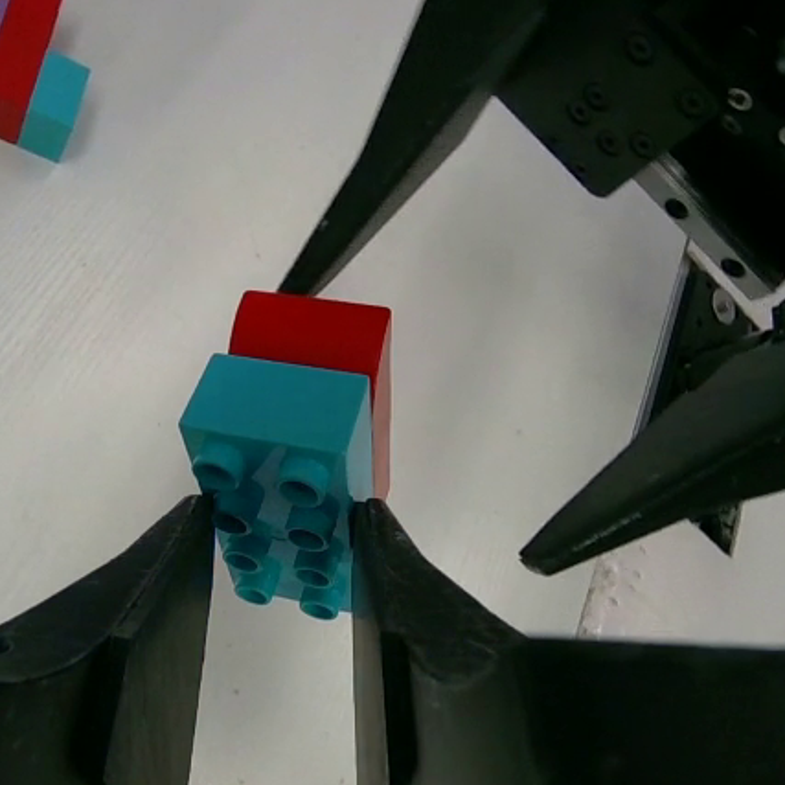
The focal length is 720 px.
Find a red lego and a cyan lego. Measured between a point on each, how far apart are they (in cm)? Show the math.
Red lego: pixel (4, 81), depth ≈ 28.9 cm
Cyan lego: pixel (57, 96), depth ≈ 29.9 cm
Difference across the image ≈ 1.8 cm
Depth difference = 29.9 - 28.9 = 1.0 cm
Total distance = √(difference across the image² + depth difference²) = √(1.8² + 1.0²) = 2.1 cm
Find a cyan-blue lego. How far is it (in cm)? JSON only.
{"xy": [274, 432], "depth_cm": 12.5}
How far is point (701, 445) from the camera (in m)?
0.148
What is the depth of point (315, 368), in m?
0.140
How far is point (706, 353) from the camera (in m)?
0.521
